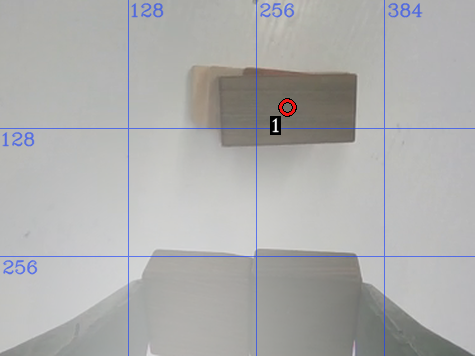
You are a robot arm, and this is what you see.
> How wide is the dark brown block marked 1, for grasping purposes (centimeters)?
Approx. 3 cm
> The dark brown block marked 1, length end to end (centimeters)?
Approx. 6 cm
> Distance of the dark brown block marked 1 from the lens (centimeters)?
Approx. 21 cm
